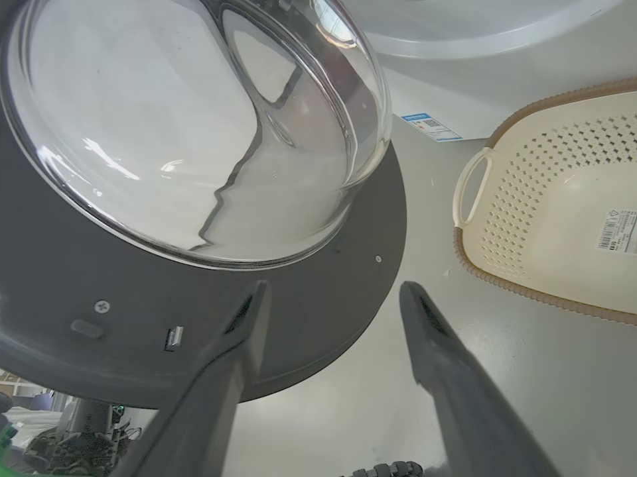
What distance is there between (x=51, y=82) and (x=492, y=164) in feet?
1.540

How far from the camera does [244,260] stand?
0.809 ft

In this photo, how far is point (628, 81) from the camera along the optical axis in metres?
0.323

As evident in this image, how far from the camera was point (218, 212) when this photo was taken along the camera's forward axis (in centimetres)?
23.0

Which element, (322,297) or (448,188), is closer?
(322,297)

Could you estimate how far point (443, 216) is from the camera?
664mm

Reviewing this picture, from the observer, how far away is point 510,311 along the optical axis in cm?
48.6

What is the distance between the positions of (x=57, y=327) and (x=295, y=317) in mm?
152

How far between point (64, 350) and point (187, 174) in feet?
0.411

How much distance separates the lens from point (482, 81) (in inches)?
17.08

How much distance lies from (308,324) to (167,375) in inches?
4.37

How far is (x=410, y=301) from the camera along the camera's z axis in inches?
3.64

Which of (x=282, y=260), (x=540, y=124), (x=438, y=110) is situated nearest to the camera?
(x=282, y=260)

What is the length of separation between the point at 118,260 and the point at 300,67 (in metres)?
0.194

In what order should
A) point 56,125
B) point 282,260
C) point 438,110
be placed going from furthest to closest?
point 438,110 > point 282,260 > point 56,125

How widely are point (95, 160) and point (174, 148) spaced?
4.6 centimetres

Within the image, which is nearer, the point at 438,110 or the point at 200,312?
the point at 200,312

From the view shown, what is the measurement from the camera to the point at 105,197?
20.6 centimetres

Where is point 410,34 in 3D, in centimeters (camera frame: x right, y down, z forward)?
(11.6, -25.7, 42.5)

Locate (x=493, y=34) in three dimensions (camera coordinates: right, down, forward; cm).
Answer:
(19.3, -22.5, 36.6)

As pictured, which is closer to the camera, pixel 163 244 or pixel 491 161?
pixel 163 244

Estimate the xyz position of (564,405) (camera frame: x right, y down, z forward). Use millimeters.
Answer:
(315, 214, 384)

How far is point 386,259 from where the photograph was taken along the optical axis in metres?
0.334
